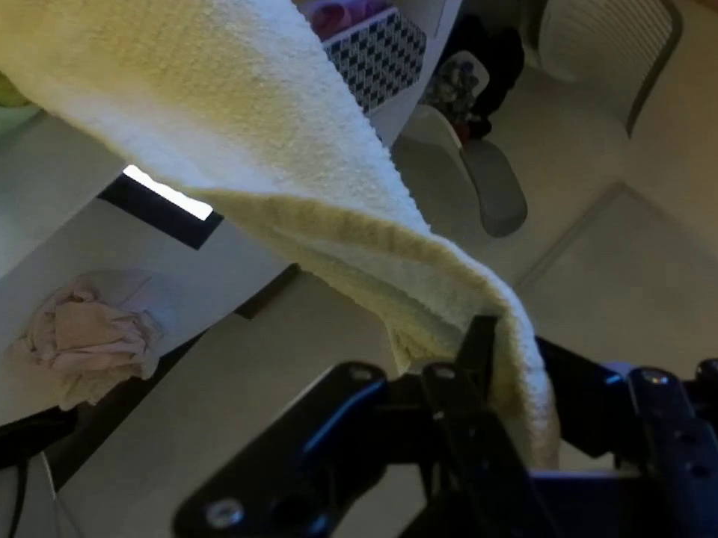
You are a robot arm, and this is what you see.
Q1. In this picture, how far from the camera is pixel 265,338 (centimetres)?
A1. around 222.8 cm

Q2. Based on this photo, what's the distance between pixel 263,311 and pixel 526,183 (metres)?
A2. around 1.139 m

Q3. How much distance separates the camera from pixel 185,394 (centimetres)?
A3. around 232.2 cm

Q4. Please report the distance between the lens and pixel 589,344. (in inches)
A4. around 68.5 in

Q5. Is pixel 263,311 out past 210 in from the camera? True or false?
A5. false

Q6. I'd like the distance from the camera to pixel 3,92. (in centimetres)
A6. around 56.7 cm

